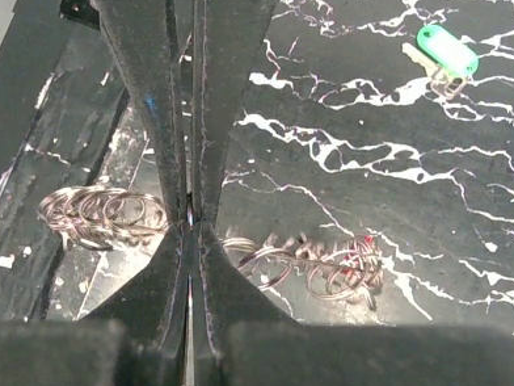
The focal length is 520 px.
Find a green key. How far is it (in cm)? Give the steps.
Position in the image: (437, 42)
Edges: (421, 29), (474, 72)
Apparent span = √((474 − 421)² + (72 − 29)²) = 68 px
True span ≈ 4.9 cm
Distance from the camera = focal length × true span ÷ apparent span = 520 × 4.9 ÷ 68 = 37.5 cm
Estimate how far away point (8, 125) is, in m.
0.42
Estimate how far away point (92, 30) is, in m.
0.43
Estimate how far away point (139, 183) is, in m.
0.40
